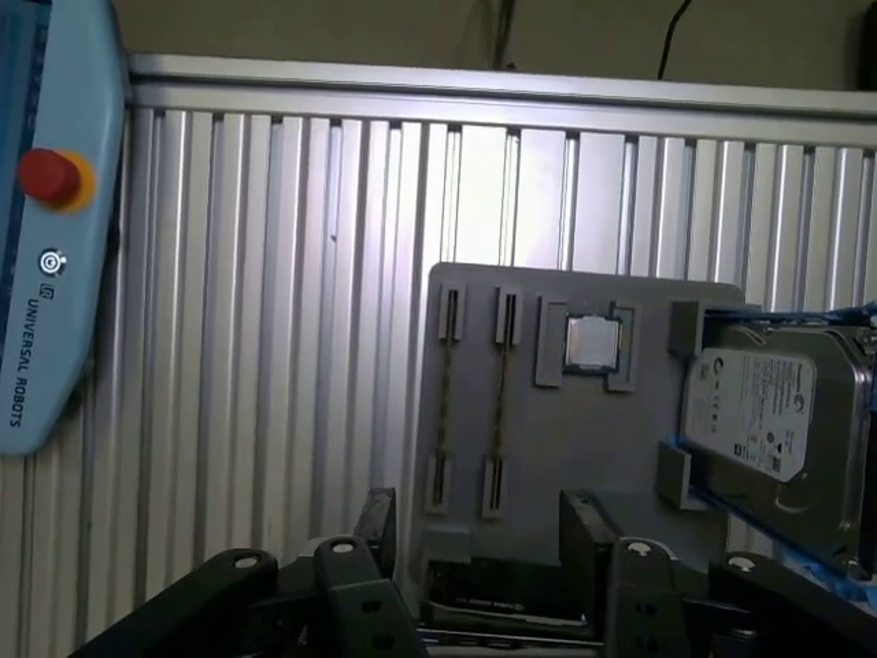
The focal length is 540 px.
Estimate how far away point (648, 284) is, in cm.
35.2
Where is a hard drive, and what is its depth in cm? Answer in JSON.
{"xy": [777, 425], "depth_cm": 25.6}
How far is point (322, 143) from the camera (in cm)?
36.0
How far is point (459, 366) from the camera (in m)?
0.355
